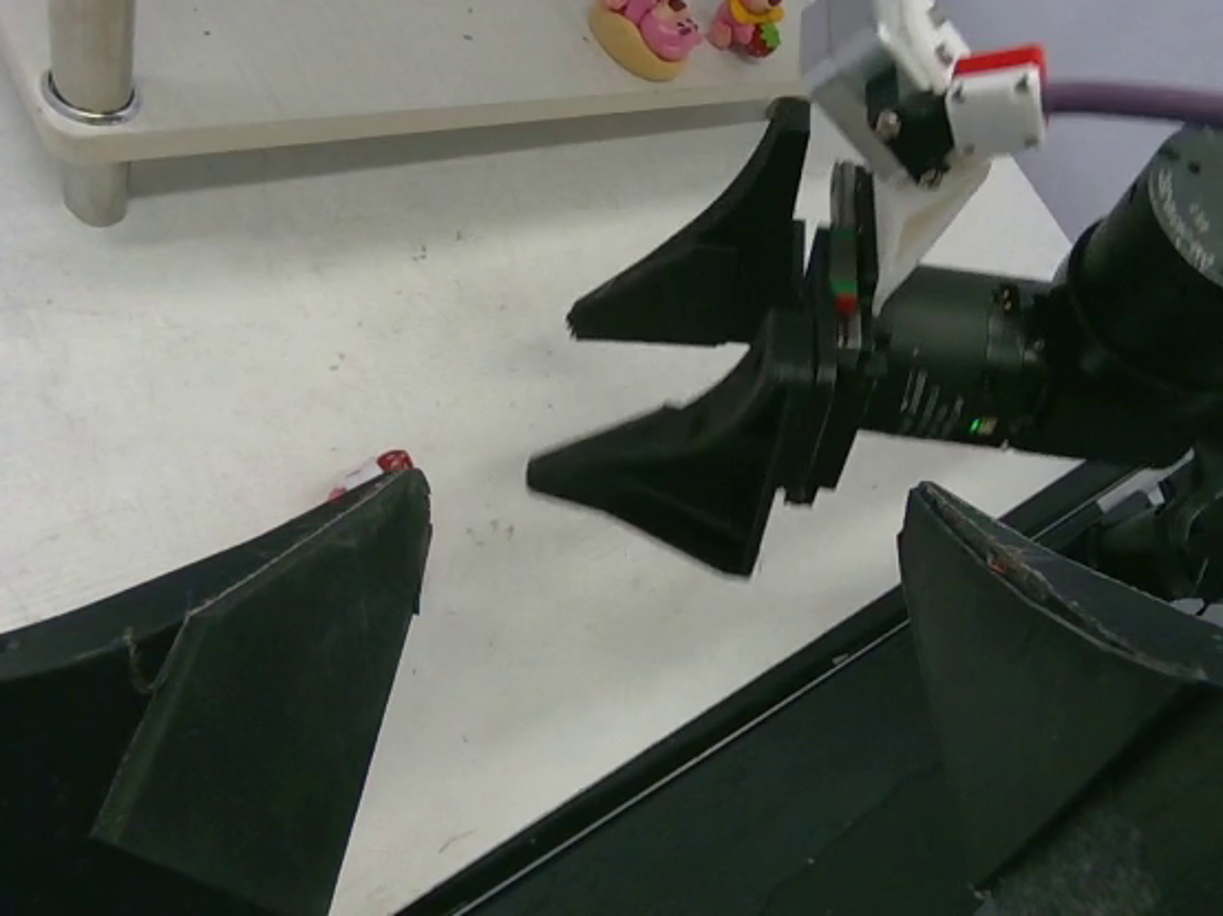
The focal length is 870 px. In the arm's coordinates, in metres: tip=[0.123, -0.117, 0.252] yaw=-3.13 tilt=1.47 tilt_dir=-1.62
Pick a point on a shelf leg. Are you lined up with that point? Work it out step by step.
Shelf leg: pixel (100, 32)
Spot straight below the gripper: (354, 736)
Offset right in the image ≈ -0.149 m
Offset up in the image ≈ 0.191 m
Image right, in the arm's axes = (cos(yaw), sin(yaw)) = (cos(-3.13), sin(-3.13)) = (-1.000, -0.012)
Image up, in the arm's axes = (-sin(yaw), cos(yaw)) = (0.012, -1.000)
Move = offset right × image right + offset up × image up = -0.149 × (-1.000, -0.012) + 0.191 × (0.012, -1.000) = (0.151, -0.189) m
Goal = tip + move = (0.123, -0.117) + (0.151, -0.189) = (0.274, -0.306) m
Distance to move = √(0.151² + (-0.189)²) = 0.242 m
Lined up (within 0.02 m)? 0.242 ≥ 0.02, so no
